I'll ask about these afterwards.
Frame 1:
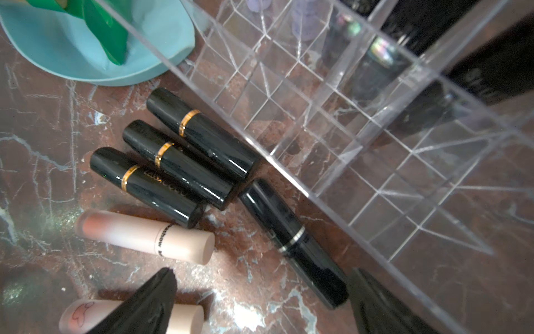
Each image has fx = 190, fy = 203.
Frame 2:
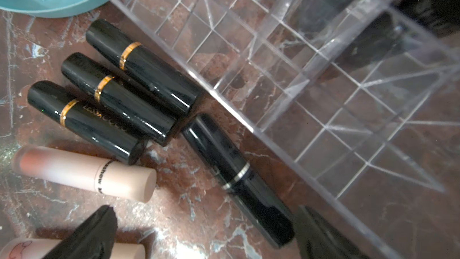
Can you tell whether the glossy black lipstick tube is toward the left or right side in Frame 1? Left.
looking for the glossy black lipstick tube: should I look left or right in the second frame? Left.
